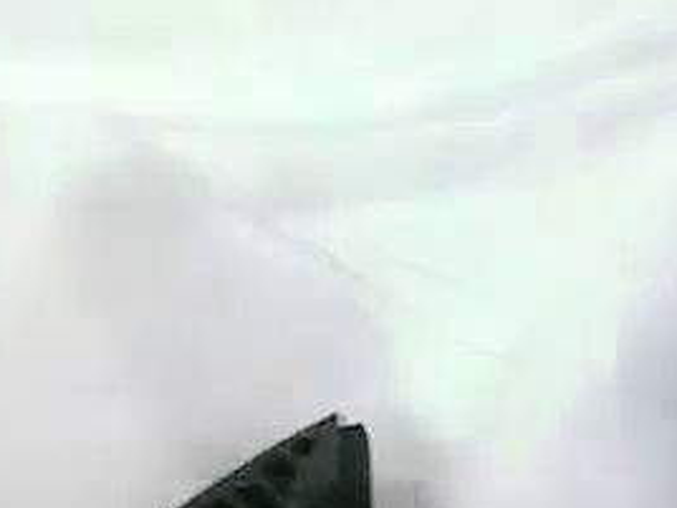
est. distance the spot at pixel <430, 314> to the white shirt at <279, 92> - 3 centimeters
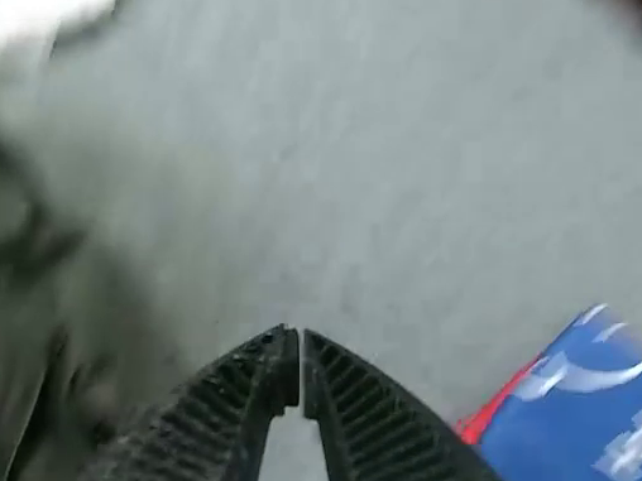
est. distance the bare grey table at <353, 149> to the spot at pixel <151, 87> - 13 centimeters
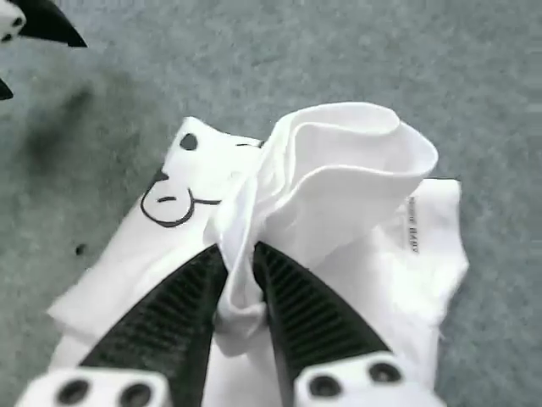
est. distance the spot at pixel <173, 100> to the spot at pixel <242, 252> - 17 centimeters
